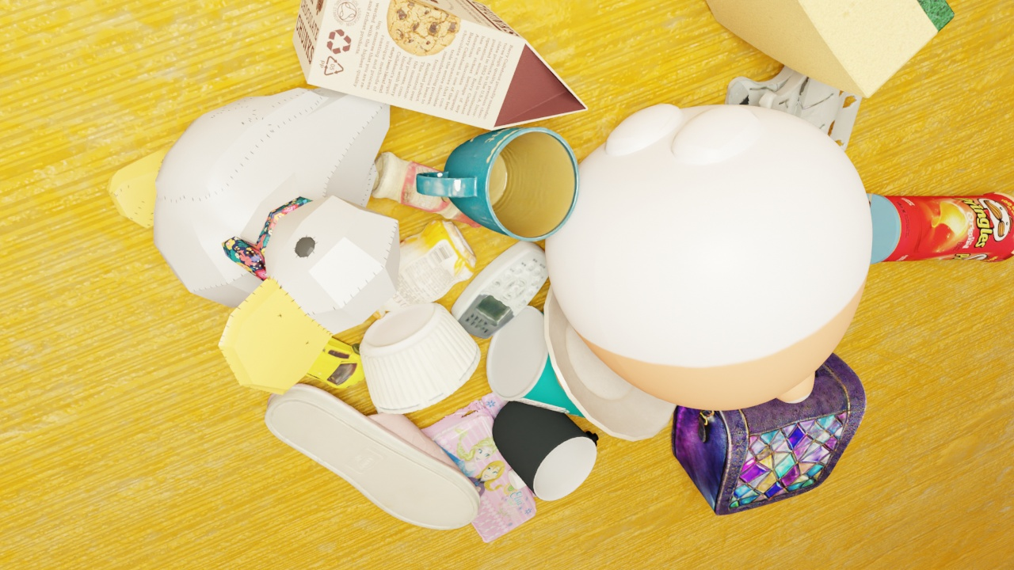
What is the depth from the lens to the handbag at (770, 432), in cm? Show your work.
Edges: (676, 459), (865, 396)
True size parallel to the image plane: about 25.7 cm
Size in the image = sqrt((865 - 676)^2 + (459 - 396)^2) = 199 px
Focal length: about 730 px
Distance = focal length * true size / size in the image = 730 * 25.7 / 199 = 94.3 cm
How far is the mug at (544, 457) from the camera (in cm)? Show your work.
Edges: (495, 418), (585, 479)
True size parallel to the image plane: about 12.4 cm
Size in the image = sqrt((585 - 495)^2 + (479 - 418)^2) = 109 px
Distance = focal length * true size / size in the image = 730 * 12.4 / 109 = 83.0 cm
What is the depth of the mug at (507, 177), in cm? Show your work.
Edges: (415, 184), (578, 184)
True size parallel to the image plane: about 12.9 cm
Size in the image = 578 - 415 = 163 px
Distance = focal length * true size / size in the image = 730 * 12.9 / 163 = 57.8 cm
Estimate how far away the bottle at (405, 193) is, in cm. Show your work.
Edges: (371, 193), (480, 225)
True size parallel to the image plane: about 9.9 cm
Size in the image = sqrt((480 - 371)^2 + (225 - 193)^2) = 114 px
Distance = focal length * true size / size in the image = 730 * 9.9 / 114 = 63.4 cm
